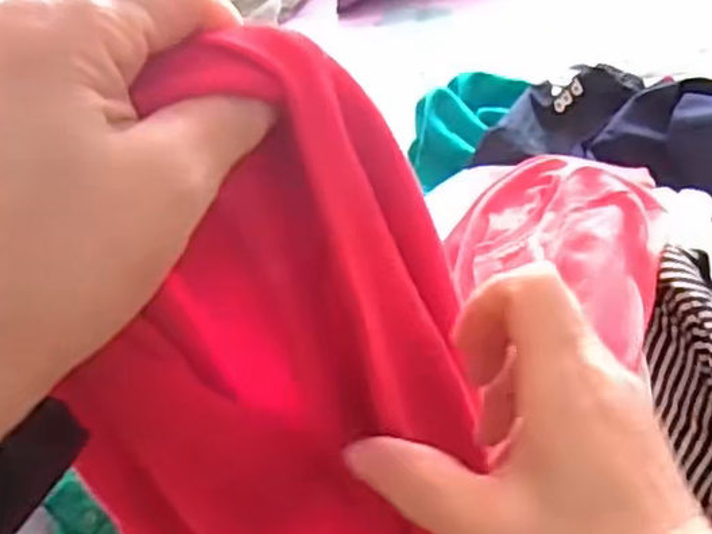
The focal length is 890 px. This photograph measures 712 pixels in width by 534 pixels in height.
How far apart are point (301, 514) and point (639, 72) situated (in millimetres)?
849

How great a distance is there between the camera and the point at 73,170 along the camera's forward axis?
0.19 meters

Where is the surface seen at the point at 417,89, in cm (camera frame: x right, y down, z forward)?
(7.9, -22.6, 112.9)

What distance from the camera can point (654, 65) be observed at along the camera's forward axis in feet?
3.44

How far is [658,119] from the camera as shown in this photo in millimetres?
918

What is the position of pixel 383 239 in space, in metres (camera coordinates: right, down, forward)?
(0.009, -0.009, 0.272)

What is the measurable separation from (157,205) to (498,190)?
26.14 inches

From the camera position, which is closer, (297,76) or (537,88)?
(297,76)

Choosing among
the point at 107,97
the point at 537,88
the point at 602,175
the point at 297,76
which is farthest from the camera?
the point at 537,88

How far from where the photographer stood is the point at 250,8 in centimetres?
122.4

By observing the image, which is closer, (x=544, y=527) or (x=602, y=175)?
(x=544, y=527)

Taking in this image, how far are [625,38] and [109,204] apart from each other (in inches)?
40.21

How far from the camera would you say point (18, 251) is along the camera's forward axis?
18.0 centimetres

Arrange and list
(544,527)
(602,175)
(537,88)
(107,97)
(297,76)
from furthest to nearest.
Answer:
(537,88), (602,175), (544,527), (297,76), (107,97)

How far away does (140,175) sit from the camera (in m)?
0.19

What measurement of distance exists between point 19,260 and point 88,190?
0.02 m

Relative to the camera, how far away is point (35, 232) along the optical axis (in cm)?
18.1

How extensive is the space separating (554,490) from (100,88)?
16.2 centimetres

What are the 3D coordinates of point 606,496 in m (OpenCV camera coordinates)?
(0.072, 0.066, 0.256)

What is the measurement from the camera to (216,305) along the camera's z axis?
0.29m

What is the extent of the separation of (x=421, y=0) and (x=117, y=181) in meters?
1.11

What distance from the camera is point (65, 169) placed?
0.609ft
